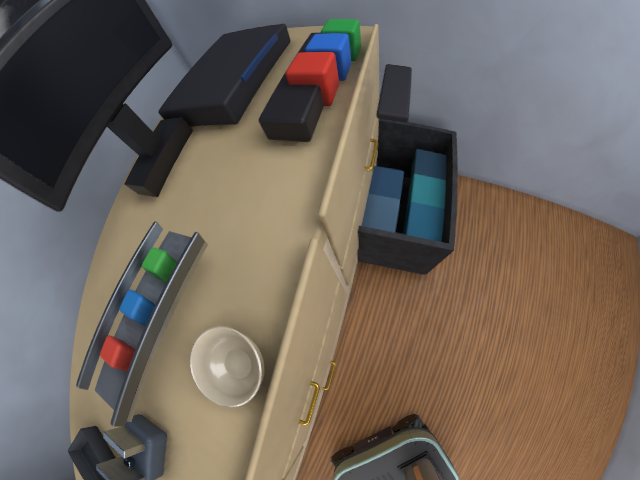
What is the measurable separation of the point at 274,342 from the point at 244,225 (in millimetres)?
190

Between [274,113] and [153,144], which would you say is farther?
[153,144]

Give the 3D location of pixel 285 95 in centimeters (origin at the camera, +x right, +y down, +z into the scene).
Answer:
(-6.3, -26.2, 41.1)

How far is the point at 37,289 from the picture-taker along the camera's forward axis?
482 millimetres

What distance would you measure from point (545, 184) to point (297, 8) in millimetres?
1487

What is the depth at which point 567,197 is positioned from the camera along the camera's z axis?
1011 mm

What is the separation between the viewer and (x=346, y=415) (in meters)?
0.986

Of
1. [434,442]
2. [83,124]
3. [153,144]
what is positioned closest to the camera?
[83,124]

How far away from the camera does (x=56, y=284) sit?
22.27 inches

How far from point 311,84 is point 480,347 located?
1251mm

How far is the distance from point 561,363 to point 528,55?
1.470 m

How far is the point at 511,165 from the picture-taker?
3.378 ft

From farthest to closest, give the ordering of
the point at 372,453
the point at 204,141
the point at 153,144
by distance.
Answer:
the point at 372,453 > the point at 204,141 > the point at 153,144

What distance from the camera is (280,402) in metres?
0.308

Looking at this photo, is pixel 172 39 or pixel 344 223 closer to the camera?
pixel 344 223

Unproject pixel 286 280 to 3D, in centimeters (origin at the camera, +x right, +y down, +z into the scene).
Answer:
(-4.8, 5.8, 36.3)

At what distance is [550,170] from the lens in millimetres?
916

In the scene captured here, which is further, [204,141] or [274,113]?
[204,141]

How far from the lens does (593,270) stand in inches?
36.46

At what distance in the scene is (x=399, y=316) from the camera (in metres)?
1.102

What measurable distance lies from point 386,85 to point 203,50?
951 millimetres

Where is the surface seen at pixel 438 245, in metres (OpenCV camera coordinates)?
(0.381, 0.018, 0.763)

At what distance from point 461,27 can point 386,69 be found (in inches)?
17.55
